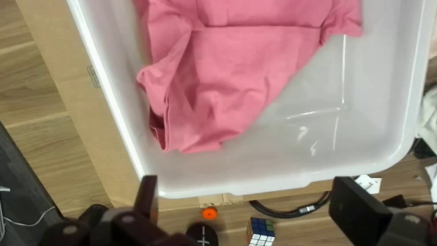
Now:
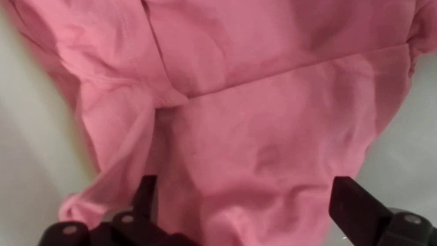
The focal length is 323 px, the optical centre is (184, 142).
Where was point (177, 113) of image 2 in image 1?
[197, 34]
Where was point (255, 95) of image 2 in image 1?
[240, 33]
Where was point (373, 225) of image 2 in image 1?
on the gripper
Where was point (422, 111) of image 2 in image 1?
[323, 64]
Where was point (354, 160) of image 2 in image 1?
[282, 81]
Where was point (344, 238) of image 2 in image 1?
[265, 121]
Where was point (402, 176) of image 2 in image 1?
[304, 96]
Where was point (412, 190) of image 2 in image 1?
[307, 105]
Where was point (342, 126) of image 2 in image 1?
[278, 61]
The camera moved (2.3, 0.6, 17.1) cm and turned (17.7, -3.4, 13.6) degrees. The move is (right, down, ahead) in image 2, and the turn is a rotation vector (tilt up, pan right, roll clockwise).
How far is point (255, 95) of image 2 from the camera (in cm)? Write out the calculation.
Same point in image 1: (240, 33)
Lens distortion: small
Without the rotation = (240, 33) rotated by (-17.7, 3.4, -13.6) degrees = (242, 124)
Parallax in y = 124 - 95 = 29 px
Pixels from centre = 124 - 142 = -18 px
Depth = (focal length * move down - pixels from centre * move ahead) / parallax = (323 * 0.6 - (-18) * 17.1) / 29 = (193.8 - (-307.8)) / 29 = 501.6 / 29 = 17.3 cm
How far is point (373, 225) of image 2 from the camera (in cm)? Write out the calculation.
Same point in image 1: it moves with the camera, so can't triangulate
Estimated depth ~ 12.6 cm
